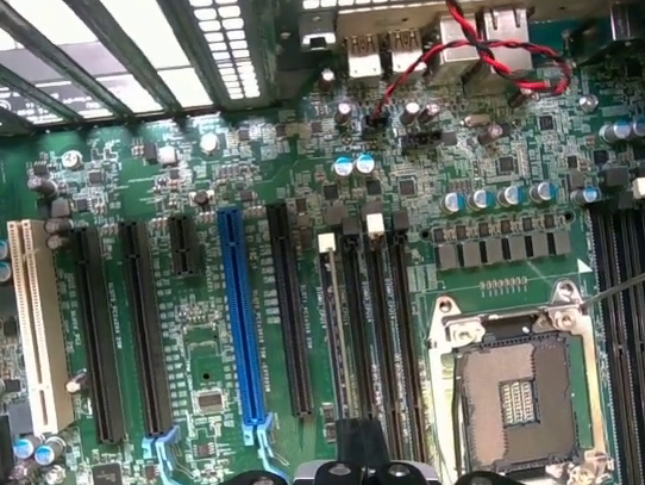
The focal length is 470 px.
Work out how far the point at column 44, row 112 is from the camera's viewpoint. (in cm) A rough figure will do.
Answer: Around 18 cm.
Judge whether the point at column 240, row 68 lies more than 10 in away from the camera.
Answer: Nope
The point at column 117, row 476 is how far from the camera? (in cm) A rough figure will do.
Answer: It's roughly 20 cm from the lens.
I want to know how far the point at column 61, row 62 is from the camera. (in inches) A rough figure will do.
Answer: I'd estimate 6 in.
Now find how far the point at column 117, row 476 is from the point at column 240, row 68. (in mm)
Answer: My estimate is 174 mm.
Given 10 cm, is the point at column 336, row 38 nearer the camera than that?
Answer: Nope
